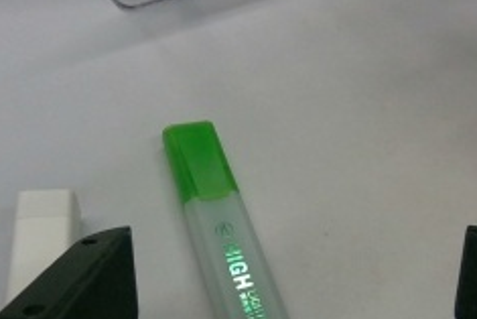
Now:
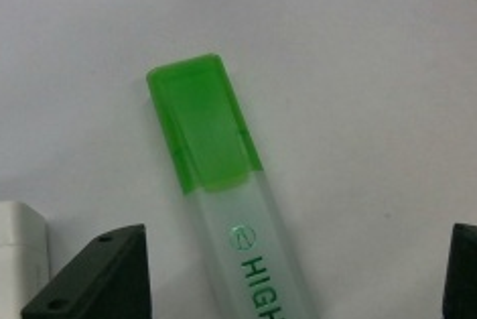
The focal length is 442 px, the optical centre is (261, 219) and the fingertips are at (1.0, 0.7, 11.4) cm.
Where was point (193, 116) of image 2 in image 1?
[194, 154]
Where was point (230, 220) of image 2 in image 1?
[216, 218]
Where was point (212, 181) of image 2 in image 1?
[204, 194]
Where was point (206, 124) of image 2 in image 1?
[202, 160]
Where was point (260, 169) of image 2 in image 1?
[237, 191]
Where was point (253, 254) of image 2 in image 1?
[232, 241]
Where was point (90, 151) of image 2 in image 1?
[117, 176]
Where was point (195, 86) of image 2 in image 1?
[196, 137]
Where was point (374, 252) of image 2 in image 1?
[318, 258]
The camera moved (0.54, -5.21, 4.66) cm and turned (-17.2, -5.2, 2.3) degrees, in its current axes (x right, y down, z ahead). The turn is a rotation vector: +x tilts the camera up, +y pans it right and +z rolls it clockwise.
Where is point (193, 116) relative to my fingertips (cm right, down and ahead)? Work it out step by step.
Same point in image 1: (194, 154)
Lens distortion: small
With the camera's turn undone = (194, 154) rotated by (17.2, 5.2, -2.3) degrees = (225, 11)
Disparity in y = 11 - 116 = -105 px
Pixels from centre = 11 - 219 = -208 px
Depth = (focal length * move down - pixels from centre * move ahead) / disparity = (442 * (-5.21) - (-208) * 4.66) / (-105) = (-2302.82 - (-969.28)) / (-105) = -1333.54 / (-105) = 12.7 cm
Right of the camera = (x - centre x) * depth / focal length = (193 - 261) * 12.7 / 442 = -2.0 cm
Down from the camera = (y - centre y) * depth / focal length = (116 - 219) * 12.7 / 442 = -3.0 cm
Offset = (right, down, depth) - fingertips = (-2.0, -3.0, 12.7) - (1.0, 0.7, 11.4) = (-3.0, -3.7, 1.3) cm
Would closing now pinch that exact spot? no
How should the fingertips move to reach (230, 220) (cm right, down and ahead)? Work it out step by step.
Same point in image 1: (216, 218)
Lens distortion: small
With the camera's turn undone = (216, 218) rotated by (17.2, 5.2, -2.3) degrees = (253, 83)
Disparity in y = 83 - 220 = -137 px
Pixels from centre = 83 - 219 = -136 px
Depth = (focal length * move down - pixels from centre * move ahead) / disparity = (442 * (-5.21) - (-136) * 4.66) / (-137) = (-2302.82 - (-633.76)) / (-137) = -1669.06 / (-137) = 12.2 cm
Right of the camera = (x - centre x) * depth / focal length = (230 - 261) * 12.2 / 442 = -0.9 cm
Down from the camera = (y - centre y) * depth / focal length = (220 - 219) * 12.2 / 442 = 0.0 cm
Offset = (right, down, depth) - fingertips = (-0.9, 0.0, 12.2) - (1.0, 0.7, 11.4) = (-1.9, -0.7, 0.8) cm
Would closing now pinch that exact spot? maybe
